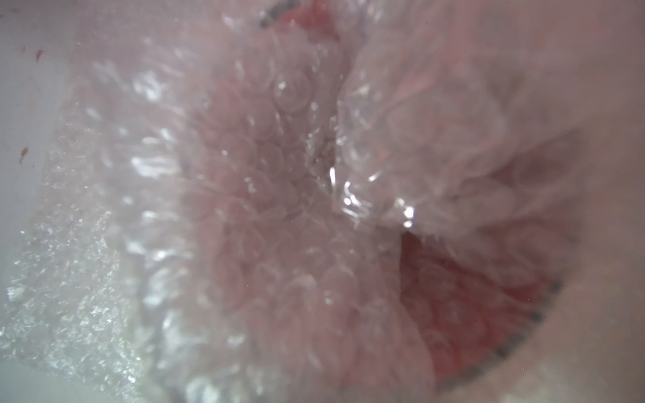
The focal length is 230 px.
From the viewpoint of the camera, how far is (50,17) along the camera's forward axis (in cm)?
15.7

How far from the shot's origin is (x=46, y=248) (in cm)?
15.4

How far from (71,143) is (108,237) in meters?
0.066

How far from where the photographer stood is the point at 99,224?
15.2 centimetres

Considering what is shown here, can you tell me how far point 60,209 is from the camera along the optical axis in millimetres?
154

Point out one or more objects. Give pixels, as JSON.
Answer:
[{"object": "red mug", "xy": [467, 300]}, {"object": "white table", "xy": [20, 104]}]

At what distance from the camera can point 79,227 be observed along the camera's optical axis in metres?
0.153

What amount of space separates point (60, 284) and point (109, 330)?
0.150 ft

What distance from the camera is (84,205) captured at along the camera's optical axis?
0.153 meters

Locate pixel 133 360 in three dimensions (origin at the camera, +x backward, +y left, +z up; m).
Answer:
(-0.149, 0.119, -0.098)

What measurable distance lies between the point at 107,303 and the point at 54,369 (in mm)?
56

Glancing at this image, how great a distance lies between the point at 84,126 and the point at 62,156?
25mm

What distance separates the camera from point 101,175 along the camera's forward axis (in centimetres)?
15.3

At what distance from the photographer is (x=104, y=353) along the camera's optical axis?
15.0cm

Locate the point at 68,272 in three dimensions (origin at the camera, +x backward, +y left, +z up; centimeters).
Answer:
(-15.3, 16.7, -4.5)
